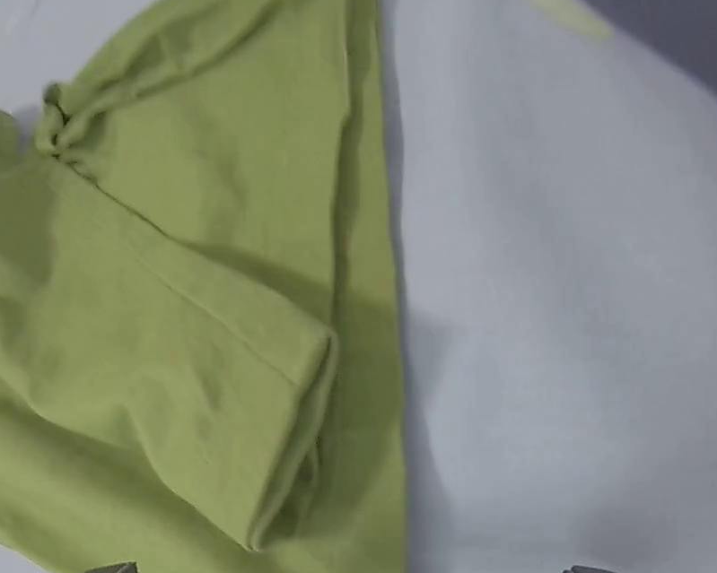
Judging by eye, the surface at (91, 327) is seventeen centimetres from the camera.
Seen from the camera, the surface at (206, 566) lies at a depth of twelve centimetres.
The surface at (481, 326) lies at roughly eleven centimetres from the camera.
Checking the surface at (499, 511) against the surface at (257, 307), the farther from the camera turns out to be the surface at (257, 307).
A string stretched from the surface at (257, 307) to the surface at (376, 408) would measure four centimetres.
The camera sees the surface at (376, 408) at a depth of eleven centimetres.
The range from the camera to the surface at (357, 435) is eleven centimetres.
